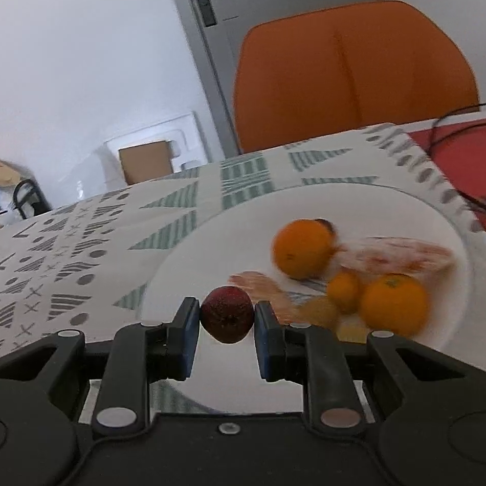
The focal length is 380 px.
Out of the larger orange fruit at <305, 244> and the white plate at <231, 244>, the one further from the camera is the white plate.
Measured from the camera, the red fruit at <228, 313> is 12.3 cm away.
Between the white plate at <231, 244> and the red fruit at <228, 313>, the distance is 17.1 cm.
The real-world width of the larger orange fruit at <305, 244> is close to 4.0 cm.
